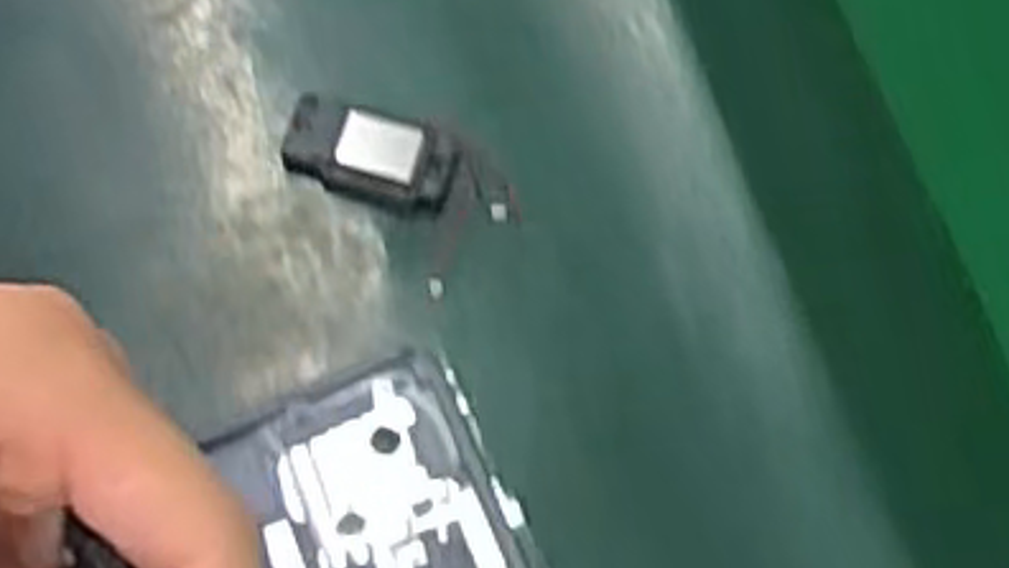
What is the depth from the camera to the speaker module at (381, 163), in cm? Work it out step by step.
Opposite edges: (285, 130), (456, 180)
True size parallel to the image plane ≈ 4.2 cm
Size in pixels = √((456 − 285)² + (180 − 130)²) = 178 px
Focal length ≈ 1500 px
Distance from the camera = focal length × true size / size in pixels = 1500 × 4.2 / 178 = 35.4 cm
